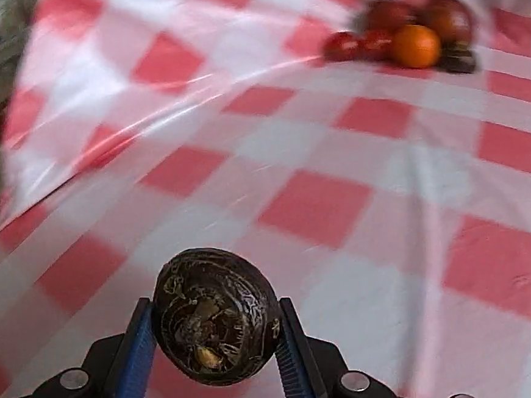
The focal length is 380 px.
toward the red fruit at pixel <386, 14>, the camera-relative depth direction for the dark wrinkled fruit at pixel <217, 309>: farther
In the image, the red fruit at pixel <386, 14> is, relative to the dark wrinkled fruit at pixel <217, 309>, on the right.
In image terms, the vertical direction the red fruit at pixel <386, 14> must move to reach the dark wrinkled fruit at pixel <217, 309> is down.
